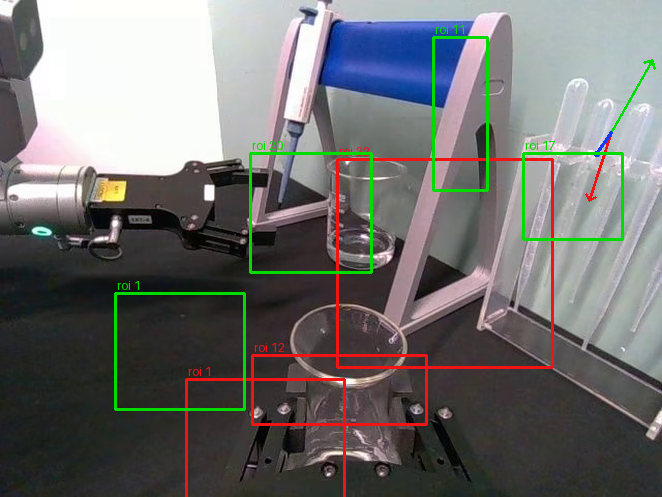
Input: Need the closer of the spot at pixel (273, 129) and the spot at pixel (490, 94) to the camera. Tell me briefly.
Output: The spot at pixel (490, 94), it seems.
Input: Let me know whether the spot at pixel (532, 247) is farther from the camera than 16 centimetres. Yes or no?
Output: Yes
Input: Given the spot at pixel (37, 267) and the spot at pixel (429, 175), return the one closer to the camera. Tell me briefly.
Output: The spot at pixel (429, 175), it seems.
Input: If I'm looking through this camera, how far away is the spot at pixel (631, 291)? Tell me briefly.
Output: Approximately 34.1 centimetres.
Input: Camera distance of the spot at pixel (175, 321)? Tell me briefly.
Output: Close to 39.0 centimetres.
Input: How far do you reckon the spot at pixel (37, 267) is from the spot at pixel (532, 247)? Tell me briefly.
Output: 52.7 centimetres or so.
